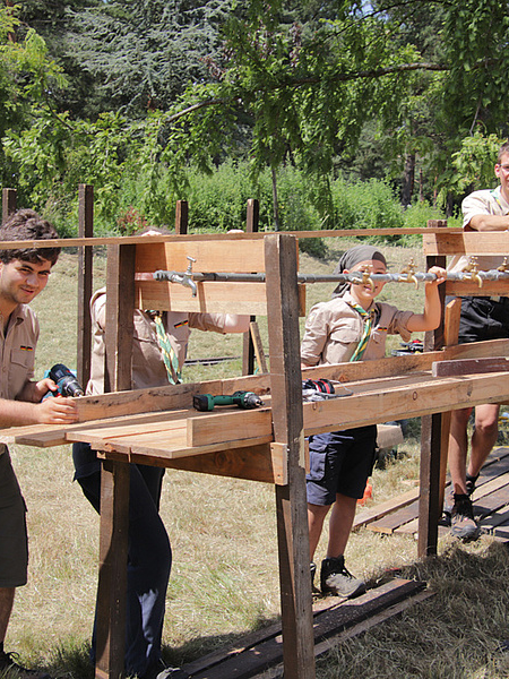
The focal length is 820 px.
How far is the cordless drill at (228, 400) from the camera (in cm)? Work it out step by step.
Edges: (192, 404), (262, 400)
True span ≈ 25.9 cm
Span in the image = √((262 - 192)² + (404 - 400)²) = 70 px
Distance from the camera = focal length × true span / span in the image = 820 × 25.9 / 70 = 303.4 cm
